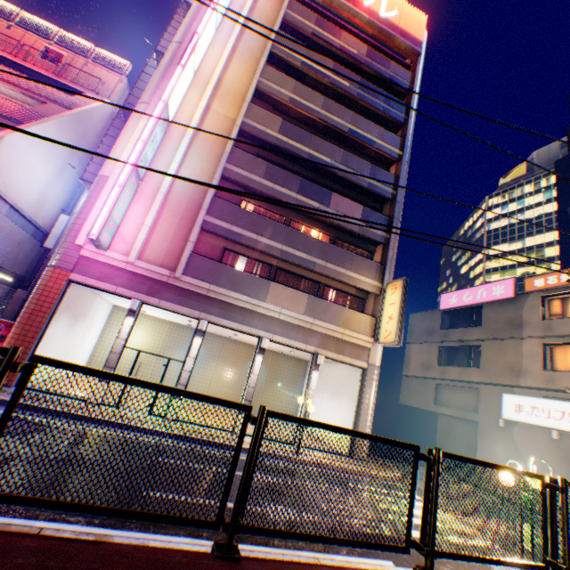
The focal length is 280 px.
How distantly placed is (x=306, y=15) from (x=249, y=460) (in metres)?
25.4

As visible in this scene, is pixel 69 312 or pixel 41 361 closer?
pixel 41 361

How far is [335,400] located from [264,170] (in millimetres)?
13364

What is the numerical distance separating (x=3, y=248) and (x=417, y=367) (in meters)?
29.2

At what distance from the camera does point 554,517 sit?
4156mm

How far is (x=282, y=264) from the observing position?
1580 cm

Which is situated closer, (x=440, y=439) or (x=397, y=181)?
(x=397, y=181)

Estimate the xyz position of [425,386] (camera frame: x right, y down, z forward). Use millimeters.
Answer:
(11589, 8352, 23547)

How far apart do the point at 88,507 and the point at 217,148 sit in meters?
15.3

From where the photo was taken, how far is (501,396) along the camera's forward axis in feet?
57.8

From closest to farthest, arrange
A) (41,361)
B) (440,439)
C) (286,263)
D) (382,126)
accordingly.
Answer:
1. (41,361)
2. (286,263)
3. (382,126)
4. (440,439)

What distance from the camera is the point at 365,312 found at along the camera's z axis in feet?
55.3

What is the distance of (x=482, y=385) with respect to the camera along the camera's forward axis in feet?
63.0

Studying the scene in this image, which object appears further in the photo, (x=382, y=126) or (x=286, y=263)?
(x=382, y=126)

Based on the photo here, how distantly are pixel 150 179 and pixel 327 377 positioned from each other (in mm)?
14824

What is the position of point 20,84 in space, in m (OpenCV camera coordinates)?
(-14.59, -11.06, 15.70)

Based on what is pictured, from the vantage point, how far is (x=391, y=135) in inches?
744

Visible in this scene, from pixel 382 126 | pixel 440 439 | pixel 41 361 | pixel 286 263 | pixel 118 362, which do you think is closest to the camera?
pixel 41 361

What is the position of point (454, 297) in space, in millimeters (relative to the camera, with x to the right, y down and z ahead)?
(13953, 1062, 23438)

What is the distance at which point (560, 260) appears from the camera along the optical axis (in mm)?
42844

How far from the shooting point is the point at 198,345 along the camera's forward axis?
1241 cm

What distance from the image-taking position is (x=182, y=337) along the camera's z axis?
19172mm

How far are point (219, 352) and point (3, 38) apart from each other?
25.0 metres
